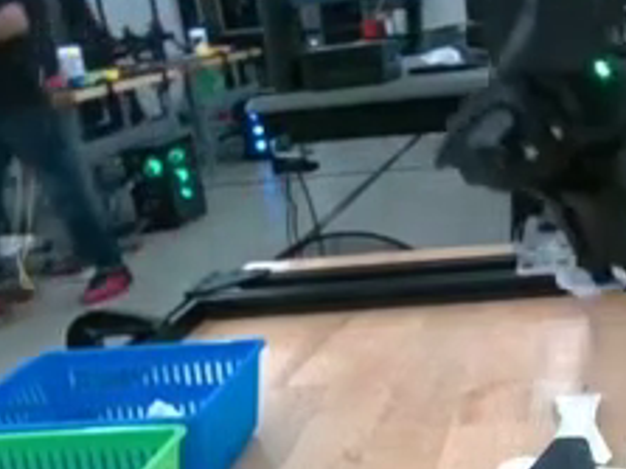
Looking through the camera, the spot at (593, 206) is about 0.5 meters away.
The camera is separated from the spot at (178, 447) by 0.5 meters.
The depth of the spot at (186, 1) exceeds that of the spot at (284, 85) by 3.2 meters.
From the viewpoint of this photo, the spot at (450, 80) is 1.2 meters away.
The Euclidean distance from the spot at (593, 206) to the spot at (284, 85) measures 0.8 meters.
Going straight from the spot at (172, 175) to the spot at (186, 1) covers 0.8 meters.
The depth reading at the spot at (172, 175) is 4.2 meters.
